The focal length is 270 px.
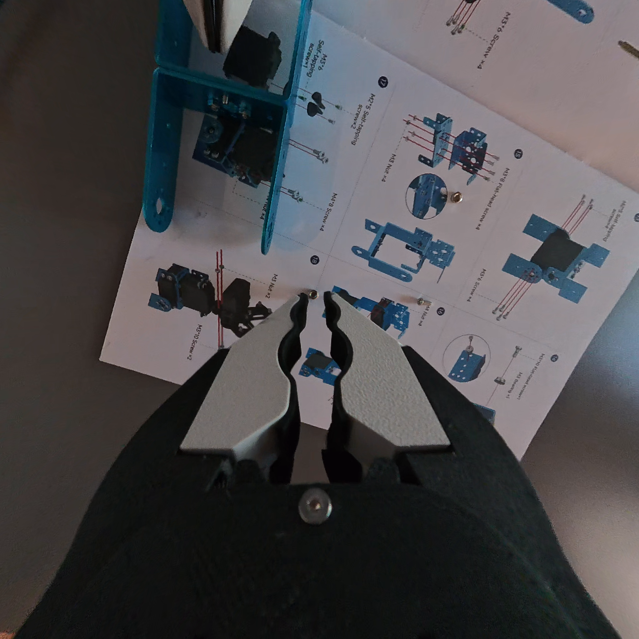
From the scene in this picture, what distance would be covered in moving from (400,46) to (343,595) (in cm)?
20.7

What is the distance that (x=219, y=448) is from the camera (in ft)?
0.21

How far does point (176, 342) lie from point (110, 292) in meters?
0.04

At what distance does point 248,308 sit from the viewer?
15.7 cm

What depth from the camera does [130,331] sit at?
15.4 centimetres

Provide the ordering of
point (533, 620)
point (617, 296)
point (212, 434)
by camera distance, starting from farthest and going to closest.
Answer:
point (617, 296)
point (212, 434)
point (533, 620)

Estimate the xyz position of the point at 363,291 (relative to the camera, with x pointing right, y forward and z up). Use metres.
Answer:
(0.027, 0.162, 0.017)

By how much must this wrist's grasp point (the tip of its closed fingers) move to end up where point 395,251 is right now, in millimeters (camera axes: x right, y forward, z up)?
(46, 5, 27)

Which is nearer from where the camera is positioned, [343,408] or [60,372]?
[343,408]

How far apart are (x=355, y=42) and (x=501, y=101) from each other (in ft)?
0.27

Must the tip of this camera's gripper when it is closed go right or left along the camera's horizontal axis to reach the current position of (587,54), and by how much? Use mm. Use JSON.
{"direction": "right", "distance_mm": 136}

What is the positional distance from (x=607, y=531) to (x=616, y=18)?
1.117 feet

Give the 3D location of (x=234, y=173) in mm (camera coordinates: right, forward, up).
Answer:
(-45, 143, 78)

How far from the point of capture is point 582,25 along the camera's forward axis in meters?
0.13

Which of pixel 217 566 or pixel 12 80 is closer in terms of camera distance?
pixel 217 566

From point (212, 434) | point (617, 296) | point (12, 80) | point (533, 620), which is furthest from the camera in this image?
point (617, 296)

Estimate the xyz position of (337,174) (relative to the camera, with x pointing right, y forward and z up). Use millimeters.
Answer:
(10, 147, 80)

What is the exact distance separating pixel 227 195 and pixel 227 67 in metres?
0.06

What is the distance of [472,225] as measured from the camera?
15.9cm

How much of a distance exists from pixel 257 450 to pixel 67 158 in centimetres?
17.3

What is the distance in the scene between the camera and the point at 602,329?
18.0 cm

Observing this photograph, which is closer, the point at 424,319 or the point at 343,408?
the point at 343,408

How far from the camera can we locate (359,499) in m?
0.05

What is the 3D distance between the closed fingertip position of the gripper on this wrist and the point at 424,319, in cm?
7.1

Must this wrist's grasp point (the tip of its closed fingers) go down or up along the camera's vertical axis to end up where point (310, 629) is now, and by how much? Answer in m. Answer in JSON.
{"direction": "down", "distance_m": 0.056}

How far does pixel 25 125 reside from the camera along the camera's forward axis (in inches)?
5.13

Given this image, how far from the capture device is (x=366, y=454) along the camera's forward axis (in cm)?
7.0
